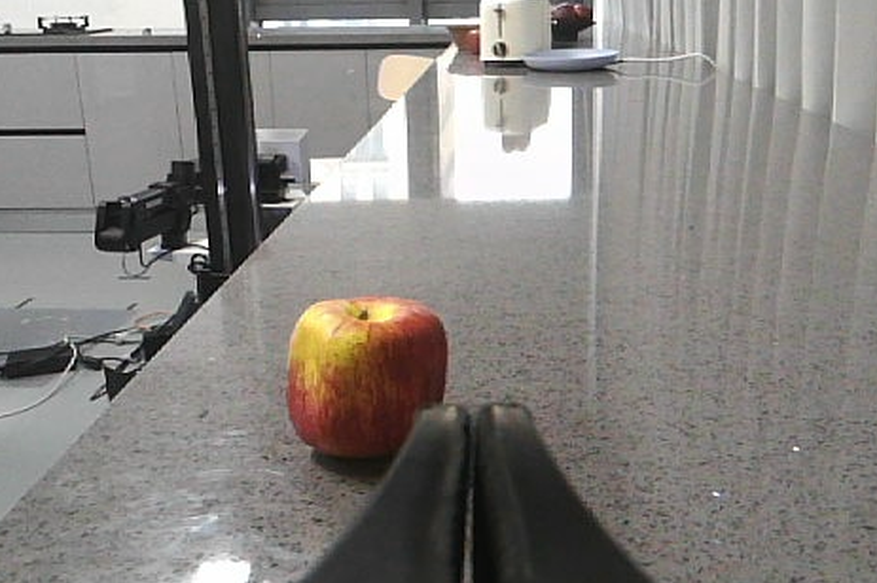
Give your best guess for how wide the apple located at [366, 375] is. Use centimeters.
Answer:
7 centimeters
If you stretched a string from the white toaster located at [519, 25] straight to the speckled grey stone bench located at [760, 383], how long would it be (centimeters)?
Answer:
194 centimeters
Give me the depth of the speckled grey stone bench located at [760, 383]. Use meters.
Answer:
0.49 meters
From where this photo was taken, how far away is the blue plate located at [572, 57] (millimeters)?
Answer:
2182 millimeters
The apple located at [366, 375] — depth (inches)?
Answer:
15 inches
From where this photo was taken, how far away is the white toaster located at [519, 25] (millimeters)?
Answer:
2334 millimeters
